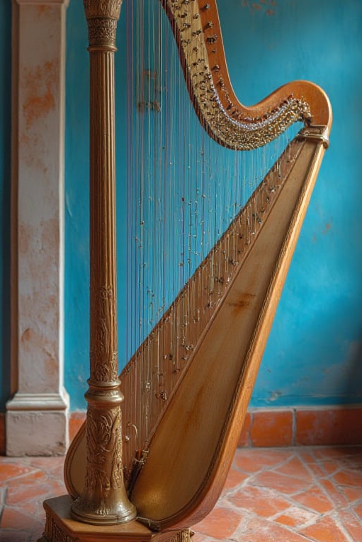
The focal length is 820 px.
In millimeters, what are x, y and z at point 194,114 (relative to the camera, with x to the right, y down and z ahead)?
(62, -713, 3722)

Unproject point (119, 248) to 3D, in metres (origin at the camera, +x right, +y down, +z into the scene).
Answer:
(-0.29, -0.10, 3.80)

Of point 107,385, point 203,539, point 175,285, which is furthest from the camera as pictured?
point 175,285

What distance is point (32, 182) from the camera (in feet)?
12.3

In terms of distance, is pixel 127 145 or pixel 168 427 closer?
pixel 168 427

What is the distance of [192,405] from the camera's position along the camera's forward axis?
2560 mm

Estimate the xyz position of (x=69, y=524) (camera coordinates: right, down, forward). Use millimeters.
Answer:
(-327, 745, 2462)

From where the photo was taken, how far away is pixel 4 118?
3759 mm

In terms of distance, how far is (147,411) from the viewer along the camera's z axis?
104 inches

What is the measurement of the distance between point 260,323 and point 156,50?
1668 millimetres

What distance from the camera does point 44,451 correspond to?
12.5 feet

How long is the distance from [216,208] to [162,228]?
0.28 meters

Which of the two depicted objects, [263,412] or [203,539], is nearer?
[203,539]

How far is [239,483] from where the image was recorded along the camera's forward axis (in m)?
3.57

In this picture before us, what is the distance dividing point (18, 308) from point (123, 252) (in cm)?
54

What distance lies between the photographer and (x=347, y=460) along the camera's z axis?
153 inches

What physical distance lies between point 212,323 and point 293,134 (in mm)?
1352

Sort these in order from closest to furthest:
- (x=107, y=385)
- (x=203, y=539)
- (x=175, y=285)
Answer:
(x=107, y=385), (x=203, y=539), (x=175, y=285)

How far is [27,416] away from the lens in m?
3.79

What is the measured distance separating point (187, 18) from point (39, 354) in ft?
6.00

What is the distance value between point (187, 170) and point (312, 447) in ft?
4.89

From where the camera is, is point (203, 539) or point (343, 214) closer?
point (203, 539)

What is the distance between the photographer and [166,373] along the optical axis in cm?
272
